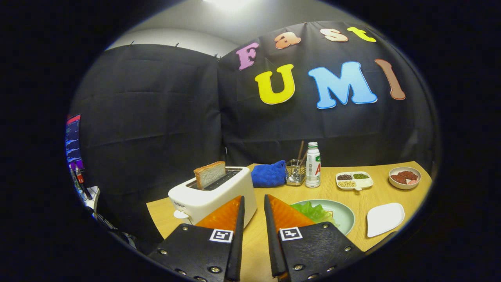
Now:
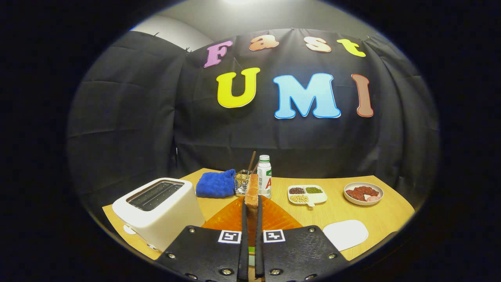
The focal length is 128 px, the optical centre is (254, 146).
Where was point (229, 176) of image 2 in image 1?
[279, 166]
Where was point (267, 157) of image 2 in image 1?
[315, 143]
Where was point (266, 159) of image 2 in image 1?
[314, 146]
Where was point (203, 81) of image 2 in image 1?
[243, 83]
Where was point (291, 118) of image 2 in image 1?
[332, 108]
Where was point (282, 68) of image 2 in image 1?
[313, 61]
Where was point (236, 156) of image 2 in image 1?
[284, 149]
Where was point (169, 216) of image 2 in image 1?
[228, 191]
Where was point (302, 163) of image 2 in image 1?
[349, 151]
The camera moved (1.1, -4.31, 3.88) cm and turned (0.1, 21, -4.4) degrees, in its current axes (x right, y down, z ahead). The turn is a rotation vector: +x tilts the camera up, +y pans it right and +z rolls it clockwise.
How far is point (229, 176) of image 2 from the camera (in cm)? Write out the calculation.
Same point in image 1: (279, 166)
Lens distortion: too large to triangulate
Depth by eye ≈ 52.0 cm
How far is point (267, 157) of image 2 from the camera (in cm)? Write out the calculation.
Same point in image 1: (315, 143)
Lens distortion: too large to triangulate
Depth by eye ≈ 44.3 cm
